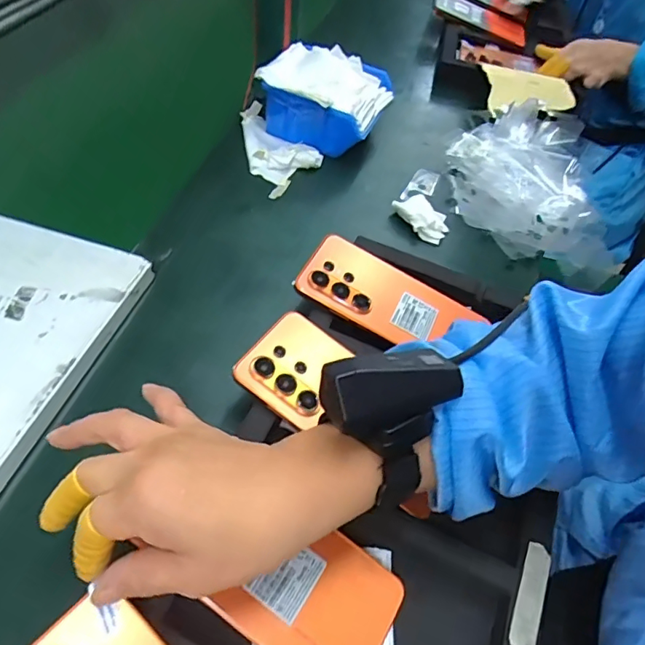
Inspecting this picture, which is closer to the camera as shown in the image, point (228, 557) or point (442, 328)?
point (228, 557)

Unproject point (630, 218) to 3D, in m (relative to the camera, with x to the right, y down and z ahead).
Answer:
(0.594, -0.200, 0.972)

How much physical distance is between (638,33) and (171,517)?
1.015m

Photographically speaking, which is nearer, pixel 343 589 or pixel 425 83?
pixel 343 589

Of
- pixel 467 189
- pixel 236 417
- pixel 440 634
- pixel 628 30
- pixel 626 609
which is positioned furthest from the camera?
pixel 628 30

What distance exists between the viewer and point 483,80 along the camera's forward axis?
0.681 m

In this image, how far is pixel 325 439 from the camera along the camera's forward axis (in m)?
0.265

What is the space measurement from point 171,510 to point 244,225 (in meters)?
0.332

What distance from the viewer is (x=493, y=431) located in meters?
0.256

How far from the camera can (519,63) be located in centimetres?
82.4

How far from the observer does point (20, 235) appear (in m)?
0.450

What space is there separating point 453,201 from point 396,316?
22.6 cm

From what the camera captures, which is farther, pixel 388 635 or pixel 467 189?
pixel 467 189

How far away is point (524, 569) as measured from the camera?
0.315 meters

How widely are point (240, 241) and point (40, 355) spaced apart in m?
0.202

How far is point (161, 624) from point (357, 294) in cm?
26.9

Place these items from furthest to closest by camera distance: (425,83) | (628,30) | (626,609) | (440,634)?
(628,30) → (425,83) → (440,634) → (626,609)

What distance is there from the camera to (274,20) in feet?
1.978

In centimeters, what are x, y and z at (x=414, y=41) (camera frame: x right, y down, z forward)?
(16.5, -50.3, 90.2)

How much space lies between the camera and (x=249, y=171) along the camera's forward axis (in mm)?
575

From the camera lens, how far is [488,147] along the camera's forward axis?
59.9cm

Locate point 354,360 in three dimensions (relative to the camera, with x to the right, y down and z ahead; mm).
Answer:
(16, 19, 251)
